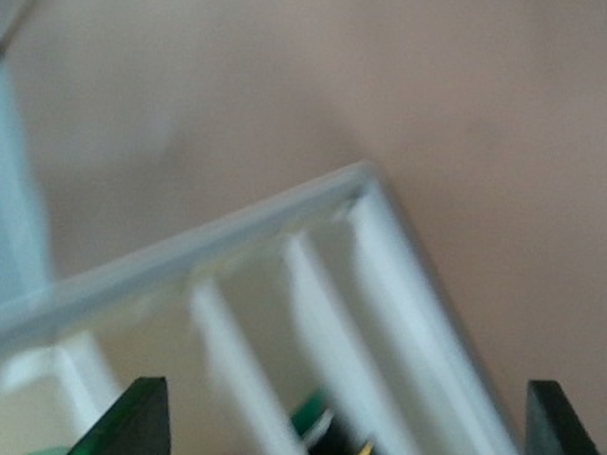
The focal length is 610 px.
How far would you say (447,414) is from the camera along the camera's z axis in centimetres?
38.5

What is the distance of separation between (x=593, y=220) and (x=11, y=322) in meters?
0.271

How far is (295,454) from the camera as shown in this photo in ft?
0.929

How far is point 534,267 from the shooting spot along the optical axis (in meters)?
0.342

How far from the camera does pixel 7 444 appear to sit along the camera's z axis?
24.1 cm

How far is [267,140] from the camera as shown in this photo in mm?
446

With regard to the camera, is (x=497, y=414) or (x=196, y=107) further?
(x=196, y=107)

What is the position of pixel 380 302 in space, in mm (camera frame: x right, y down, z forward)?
(50, 47, 390)

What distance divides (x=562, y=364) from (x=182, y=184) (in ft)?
1.066

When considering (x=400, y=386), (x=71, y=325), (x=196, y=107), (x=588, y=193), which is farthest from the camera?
(x=196, y=107)

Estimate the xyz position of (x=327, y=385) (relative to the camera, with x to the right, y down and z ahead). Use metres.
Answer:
(0.014, 0.087, 0.345)

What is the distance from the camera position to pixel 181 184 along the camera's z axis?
519mm

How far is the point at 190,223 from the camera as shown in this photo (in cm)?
52.6

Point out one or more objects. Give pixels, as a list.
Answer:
- white drawer fronts (350, 319)

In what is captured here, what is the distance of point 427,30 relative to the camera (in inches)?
13.44

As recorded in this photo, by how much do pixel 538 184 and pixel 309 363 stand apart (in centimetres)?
16.2

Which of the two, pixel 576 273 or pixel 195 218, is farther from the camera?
pixel 195 218

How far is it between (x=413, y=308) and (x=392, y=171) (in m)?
0.087
